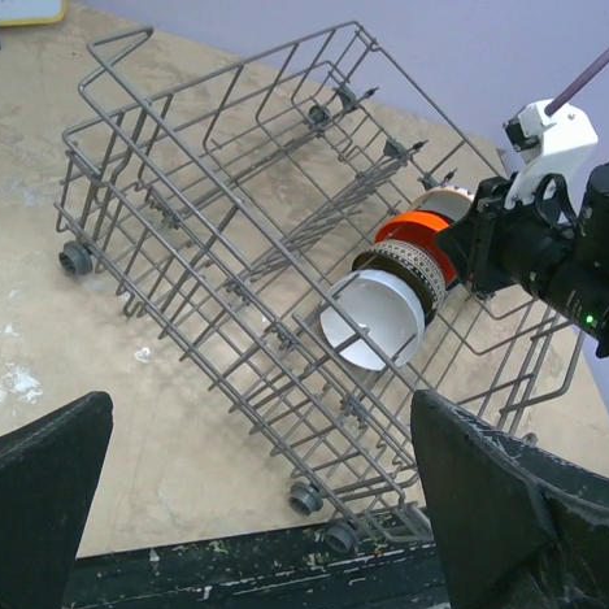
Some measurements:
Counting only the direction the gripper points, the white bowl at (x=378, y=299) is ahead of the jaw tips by 0.30 m.
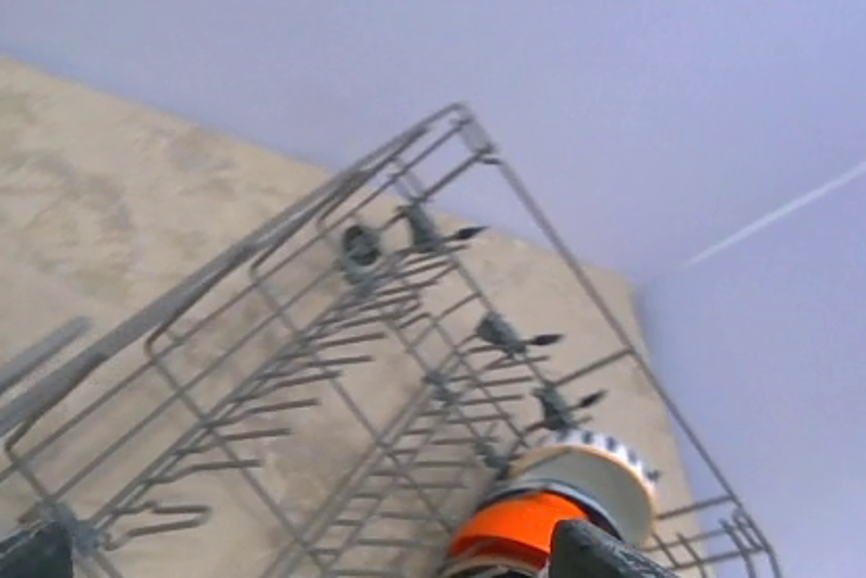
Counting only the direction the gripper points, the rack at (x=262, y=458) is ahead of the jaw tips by 0.27 m.
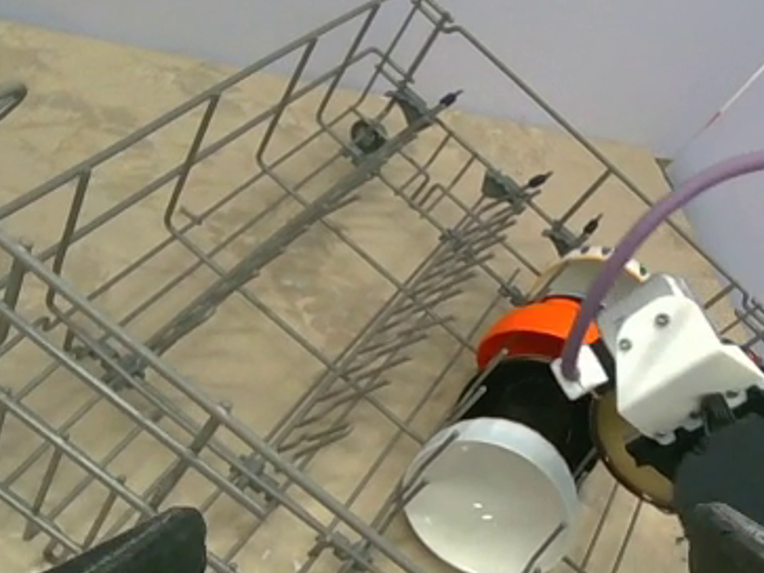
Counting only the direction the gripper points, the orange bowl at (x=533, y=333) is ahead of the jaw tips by 0.34 m.
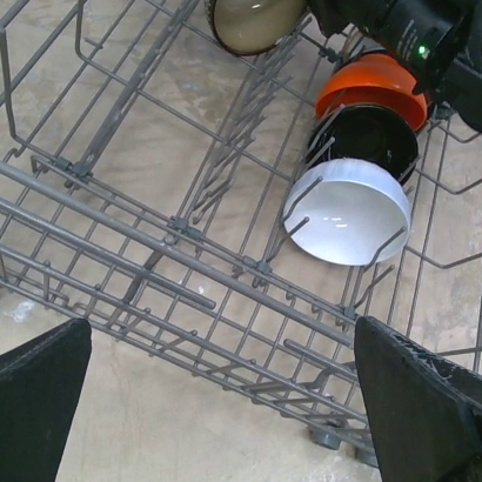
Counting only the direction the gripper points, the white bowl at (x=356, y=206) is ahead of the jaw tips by 0.26 m.
